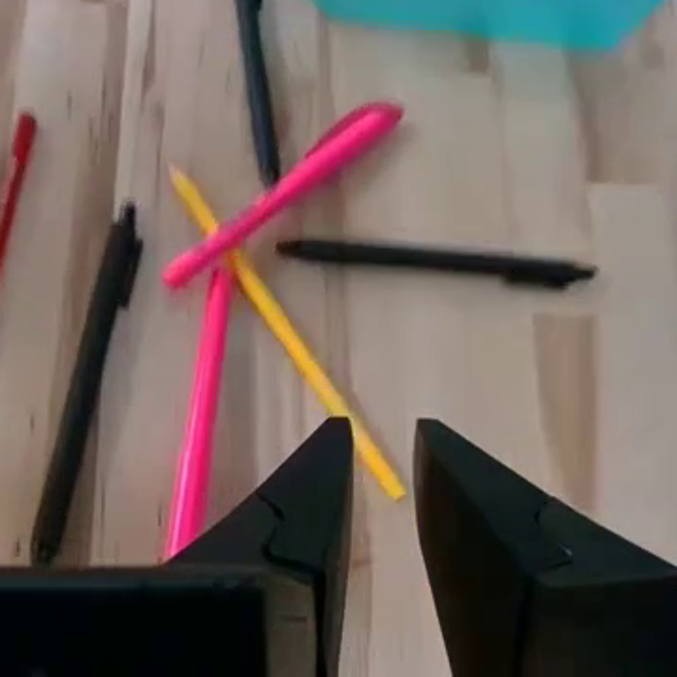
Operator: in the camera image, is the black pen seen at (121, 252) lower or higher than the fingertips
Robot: Higher
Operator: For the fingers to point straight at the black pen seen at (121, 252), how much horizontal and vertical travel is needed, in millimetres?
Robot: Left: 98mm, then up: 6mm
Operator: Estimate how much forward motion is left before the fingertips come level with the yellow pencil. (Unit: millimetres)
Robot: ~147mm
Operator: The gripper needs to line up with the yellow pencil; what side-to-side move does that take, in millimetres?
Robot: Left: 45mm
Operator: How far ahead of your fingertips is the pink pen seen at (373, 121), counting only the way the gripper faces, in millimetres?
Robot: ~193mm
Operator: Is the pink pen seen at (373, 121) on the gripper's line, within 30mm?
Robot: No
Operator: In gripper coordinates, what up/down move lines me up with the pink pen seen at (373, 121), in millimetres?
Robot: Up: 56mm
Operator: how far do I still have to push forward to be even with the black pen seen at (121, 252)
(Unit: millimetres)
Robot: ~146mm
